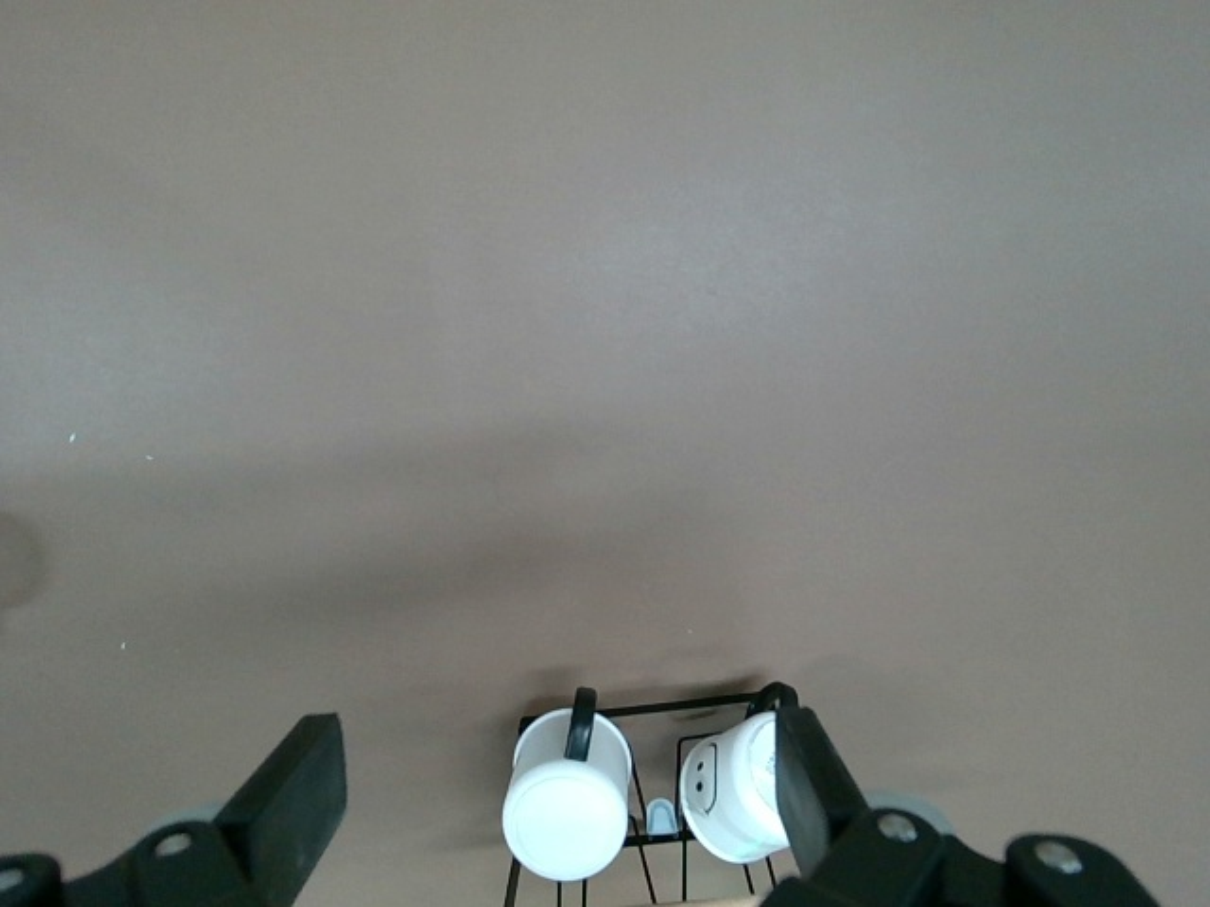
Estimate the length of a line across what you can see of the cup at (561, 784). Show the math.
Physical size ≈ 8.4 cm
Edges: (512, 782), (629, 787)
Apparent size = √((629 − 512)² + (787 − 782)²) = 117 px
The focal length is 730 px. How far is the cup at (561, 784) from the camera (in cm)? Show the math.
Depth = focal length × physical size / apparent size = 730 × 8.4 / 117 = 52.4 cm
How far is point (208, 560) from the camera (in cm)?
62.0
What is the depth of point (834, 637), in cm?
62.8
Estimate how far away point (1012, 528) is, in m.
0.610
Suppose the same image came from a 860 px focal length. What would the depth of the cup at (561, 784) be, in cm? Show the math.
Depth = focal length × physical size / apparent size = 860 × 8.4 / 117 = 61.7 cm
